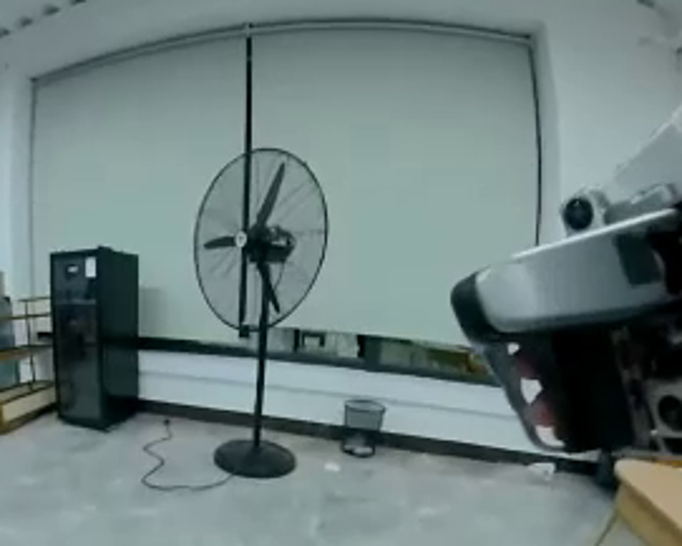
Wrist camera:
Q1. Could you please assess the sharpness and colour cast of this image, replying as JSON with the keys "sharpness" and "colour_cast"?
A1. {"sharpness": "somewhat soft", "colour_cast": "cool, slightly greenish"}

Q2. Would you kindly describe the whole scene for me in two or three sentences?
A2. A black pedestal fan stands on a pale floor in front of a wide window covered by light-coloured blinds. A tall black cabinet and some shelving are on the left, and a small dark wastebasket sits by the wall. Part of a grey and black mechanical device fills the right side of the view.

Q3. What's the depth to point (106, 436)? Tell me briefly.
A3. Estimated at 6 ft.

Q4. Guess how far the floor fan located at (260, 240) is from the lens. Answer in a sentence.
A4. The camera is 6 ft from the floor fan located at (260, 240).

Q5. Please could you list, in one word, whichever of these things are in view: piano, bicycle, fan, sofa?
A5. Fan

